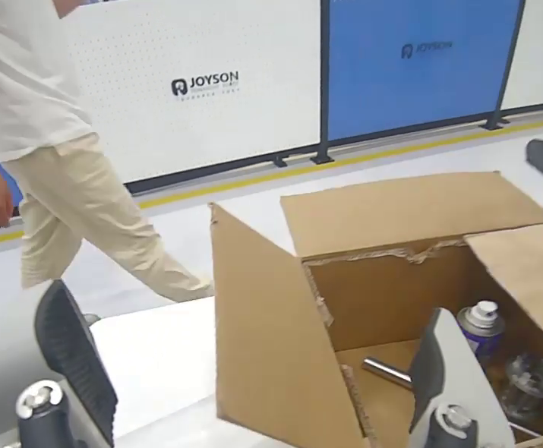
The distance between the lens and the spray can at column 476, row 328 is 37 cm.
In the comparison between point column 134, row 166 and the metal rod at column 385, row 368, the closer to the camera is the metal rod at column 385, row 368.
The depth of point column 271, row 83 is 233 cm.
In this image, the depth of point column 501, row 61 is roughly 268 cm.
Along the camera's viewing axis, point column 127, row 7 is 193 cm out.
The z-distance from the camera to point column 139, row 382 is 44 cm.
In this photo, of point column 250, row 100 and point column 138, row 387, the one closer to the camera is point column 138, row 387.
